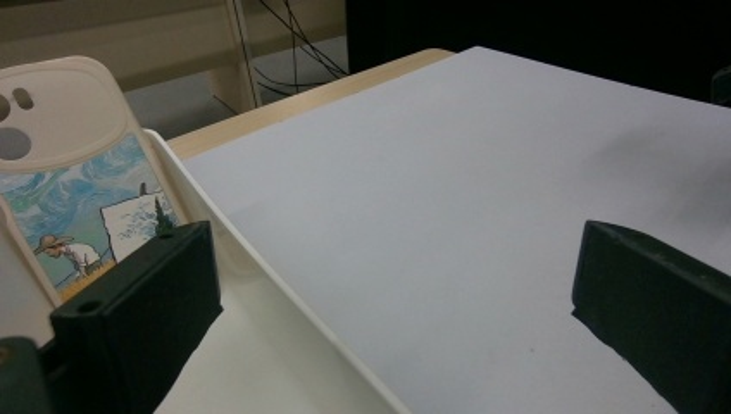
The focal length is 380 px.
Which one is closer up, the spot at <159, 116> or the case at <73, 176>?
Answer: case at <73, 176>
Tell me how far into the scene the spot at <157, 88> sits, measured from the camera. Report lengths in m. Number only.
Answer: 2.227
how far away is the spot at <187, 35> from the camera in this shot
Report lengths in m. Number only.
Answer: 1.455
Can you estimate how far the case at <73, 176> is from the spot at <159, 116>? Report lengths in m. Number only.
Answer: 2.037
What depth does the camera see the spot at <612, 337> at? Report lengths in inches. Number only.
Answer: 3.2
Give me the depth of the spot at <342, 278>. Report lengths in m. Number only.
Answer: 0.269
